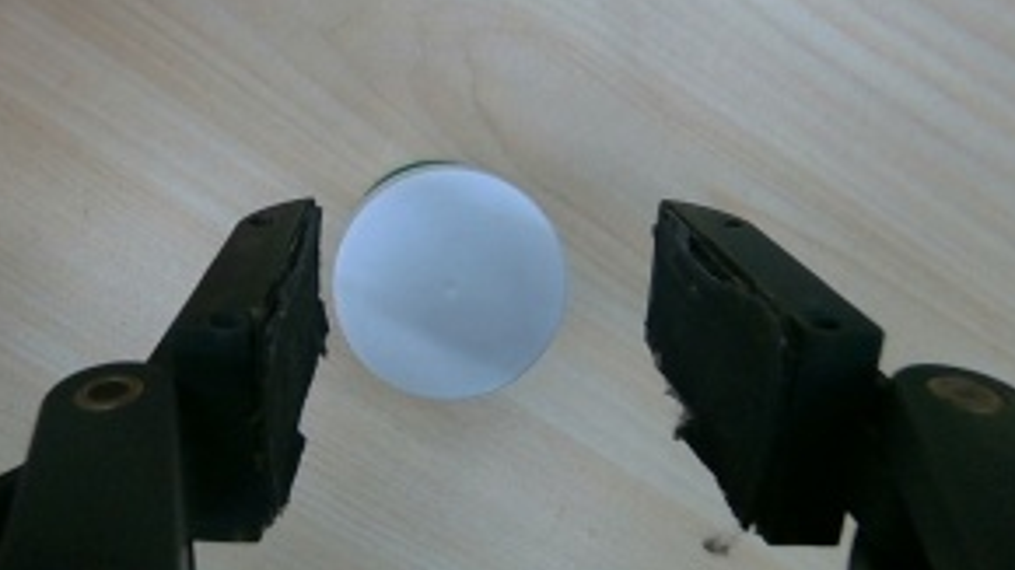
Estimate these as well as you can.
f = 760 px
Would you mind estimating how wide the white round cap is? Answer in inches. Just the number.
1.5
